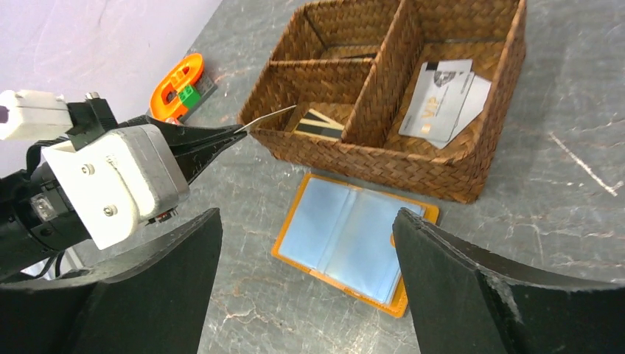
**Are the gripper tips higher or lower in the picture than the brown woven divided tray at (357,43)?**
lower

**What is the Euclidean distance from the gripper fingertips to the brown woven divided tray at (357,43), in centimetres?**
about 35.0 cm

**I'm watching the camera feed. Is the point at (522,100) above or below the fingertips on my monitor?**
above

